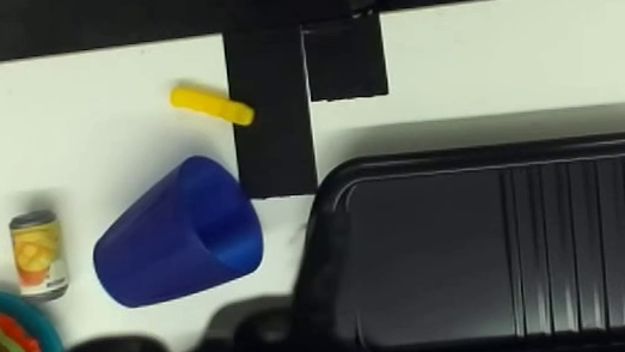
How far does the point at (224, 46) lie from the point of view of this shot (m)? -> It's about 0.567 m away.
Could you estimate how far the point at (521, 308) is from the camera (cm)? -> Maybe 54.8 cm.
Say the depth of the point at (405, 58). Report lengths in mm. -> The depth is 541 mm.
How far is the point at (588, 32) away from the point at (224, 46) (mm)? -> That's roughly 230 mm.
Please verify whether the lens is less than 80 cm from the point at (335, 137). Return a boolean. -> True
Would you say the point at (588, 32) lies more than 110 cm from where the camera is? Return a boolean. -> False
